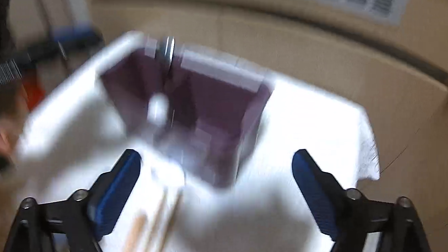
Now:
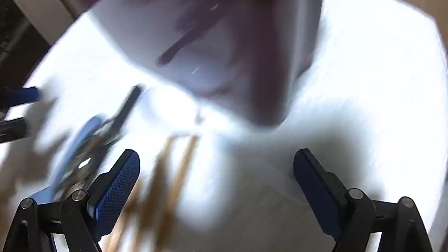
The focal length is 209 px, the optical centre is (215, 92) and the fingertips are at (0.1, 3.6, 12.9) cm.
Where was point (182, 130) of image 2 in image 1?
[171, 186]
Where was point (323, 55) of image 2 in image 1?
[263, 143]
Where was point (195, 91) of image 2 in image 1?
[181, 164]
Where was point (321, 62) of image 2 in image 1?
[261, 149]
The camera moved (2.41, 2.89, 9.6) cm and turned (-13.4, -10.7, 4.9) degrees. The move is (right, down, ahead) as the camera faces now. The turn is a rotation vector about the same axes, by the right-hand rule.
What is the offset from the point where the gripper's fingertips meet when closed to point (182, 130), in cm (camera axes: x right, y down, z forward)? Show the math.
Same point in image 1: (171, 186)
Lens distortion: too large to triangulate
Estimated depth ≈ 13.7 cm
Right of the camera = (x - centre x) · depth / focal length = (182 - 215) · 13.7 / 209 = -2.2 cm
Down from the camera = (y - centre y) · depth / focal length = (130 - 92) · 13.7 / 209 = 2.5 cm
From the fingertips = (right, down, depth) - fingertips = (-2.2, 2.5, 13.7) - (0.1, 3.6, 12.9) = (-2.3, -1.1, 0.8) cm
Would the fingertips close on that exact spot? maybe
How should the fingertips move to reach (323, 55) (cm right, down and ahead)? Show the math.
Same point in image 1: (263, 143)
Lens distortion: too large to triangulate
Estimated depth ≈ 14.1 cm
Right of the camera ≈ 8.2 cm
Down from the camera ≈ -2.8 cm
From the fingertips = (right, down, depth) - fingertips = (8.2, -2.8, 14.1) - (0.1, 3.6, 12.9) = (8.1, -6.4, 1.2) cm
Would the fingertips close on that exact spot? no
